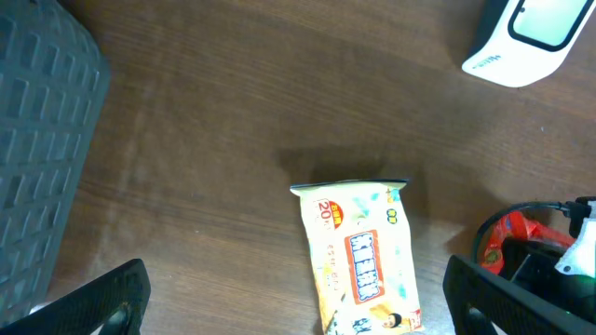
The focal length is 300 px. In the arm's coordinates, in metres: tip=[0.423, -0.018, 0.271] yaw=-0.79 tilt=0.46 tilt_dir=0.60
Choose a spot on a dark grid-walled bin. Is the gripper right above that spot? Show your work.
Dark grid-walled bin: at (54, 70)
Going straight down, the gripper lands at: (277, 193)
Error right in the image ~ -0.181 m
Error up in the image ~ 0.109 m
Image right, in the arm's axes = (cos(yaw), sin(yaw)) = (cos(-0.79), sin(-0.79)) = (0.704, -0.710)
Image up, in the arm's axes = (-sin(yaw), cos(yaw)) = (0.710, 0.704)
Move = error right * image right + error up * image up = -0.181 * (0.704, -0.710) + 0.109 * (0.710, 0.704) = (-0.050, 0.205) m
Target = tip + move = (0.423, -0.018) + (-0.050, 0.205) = (0.373, 0.187) m
Length of the move = sqrt((-0.050)**2 + 0.205**2) = 0.211 m
Lined up (within 0.02 m)? 0.211 >= 0.02, so no
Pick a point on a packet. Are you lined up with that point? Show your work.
Packet: at (355, 220)
Going straight down, the gripper lands at: (277, 193)
Error right in the image ~ 0.087 m
Error up in the image ~ -0.026 m
Image right, in the arm's axes = (cos(yaw), sin(yaw)) = (cos(-0.79), sin(-0.79)) = (0.704, -0.710)
Image up, in the arm's axes = (-sin(yaw), cos(yaw)) = (0.710, 0.704)
Move = error right * image right + error up * image up = 0.087 * (0.704, -0.710) + (-0.026) * (0.710, 0.704) = (0.043, -0.080) m
Target = tip + move = (0.423, -0.018) + (0.043, -0.080) = (0.466, -0.098) m
Length of the move = sqrt(0.043**2 + (-0.080)**2) = 0.091 m
Lined up (within 0.02 m)? 0.091 >= 0.02, so no
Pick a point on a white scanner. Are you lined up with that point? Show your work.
White scanner: at (528, 28)
Going straight down, the gripper lands at: (277, 193)
Error right in the image ~ 0.268 m
Error up in the image ~ 0.186 m
Image right, in the arm's axes = (cos(yaw), sin(yaw)) = (cos(-0.79), sin(-0.79)) = (0.704, -0.710)
Image up, in the arm's axes = (-sin(yaw), cos(yaw)) = (0.710, 0.704)
Move = error right * image right + error up * image up = 0.268 * (0.704, -0.710) + 0.186 * (0.710, 0.704) = (0.321, -0.059) m
Target = tip + move = (0.423, -0.018) + (0.321, -0.059) = (0.744, -0.077) m
Length of the move = sqrt(0.321**2 + (-0.059)**2) = 0.326 m
Lined up (within 0.02 m)? 0.326 >= 0.02, so no
